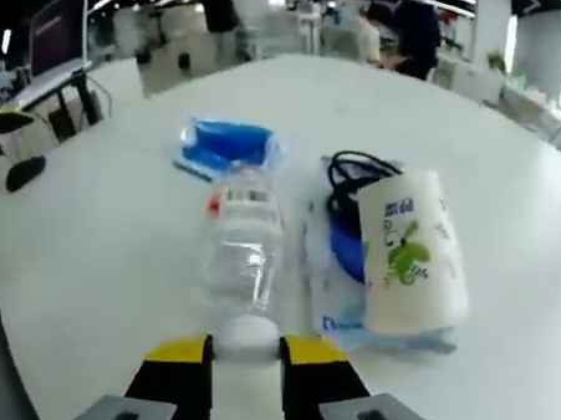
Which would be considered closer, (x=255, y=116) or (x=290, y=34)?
(x=255, y=116)

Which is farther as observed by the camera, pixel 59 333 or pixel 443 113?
pixel 443 113

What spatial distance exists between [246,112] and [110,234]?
31.7cm

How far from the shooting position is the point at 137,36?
353.3 cm

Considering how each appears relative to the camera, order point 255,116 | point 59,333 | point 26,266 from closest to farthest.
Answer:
point 59,333, point 26,266, point 255,116

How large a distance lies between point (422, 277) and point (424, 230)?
0.91 inches

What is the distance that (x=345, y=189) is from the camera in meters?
0.255

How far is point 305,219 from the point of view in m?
0.243

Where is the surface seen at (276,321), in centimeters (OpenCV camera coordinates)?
(-0.1, 7.5, 16.8)

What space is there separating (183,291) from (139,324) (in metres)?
0.043

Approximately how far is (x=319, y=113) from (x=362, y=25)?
1.953m

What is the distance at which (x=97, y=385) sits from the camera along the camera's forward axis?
0.382 feet

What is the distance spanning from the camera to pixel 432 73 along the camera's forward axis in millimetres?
2069

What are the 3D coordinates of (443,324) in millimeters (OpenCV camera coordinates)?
(83, 55, 104)

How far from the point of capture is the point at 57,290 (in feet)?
0.553

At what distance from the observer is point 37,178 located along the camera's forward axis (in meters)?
0.315

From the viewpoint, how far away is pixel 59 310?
154 millimetres

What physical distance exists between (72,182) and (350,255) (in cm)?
37.8

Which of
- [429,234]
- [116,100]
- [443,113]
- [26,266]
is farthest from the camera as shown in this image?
[116,100]

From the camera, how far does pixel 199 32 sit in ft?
12.373

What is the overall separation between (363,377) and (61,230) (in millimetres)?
327

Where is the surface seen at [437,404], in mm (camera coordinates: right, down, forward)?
(110, 124, 115)

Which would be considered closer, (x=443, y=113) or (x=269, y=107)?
(x=269, y=107)
